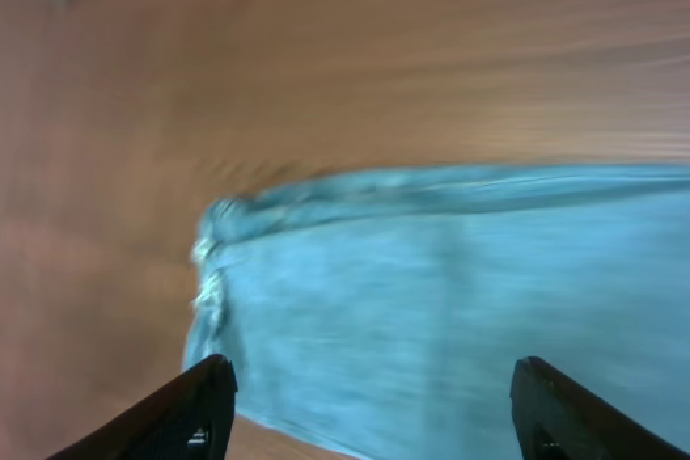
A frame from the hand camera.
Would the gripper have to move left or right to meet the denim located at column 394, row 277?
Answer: Right, no doubt.
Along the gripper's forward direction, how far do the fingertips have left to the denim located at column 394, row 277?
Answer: I'd say 22.1 centimetres.
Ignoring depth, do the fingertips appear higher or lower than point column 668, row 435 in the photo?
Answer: In the photo, the fingertips appear higher than point column 668, row 435.
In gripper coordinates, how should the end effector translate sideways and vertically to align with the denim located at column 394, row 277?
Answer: Move 1.7 centimetres right and 11.1 centimetres down.
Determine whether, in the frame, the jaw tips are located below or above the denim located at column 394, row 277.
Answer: The jaw tips appear below the denim located at column 394, row 277 in the frame.
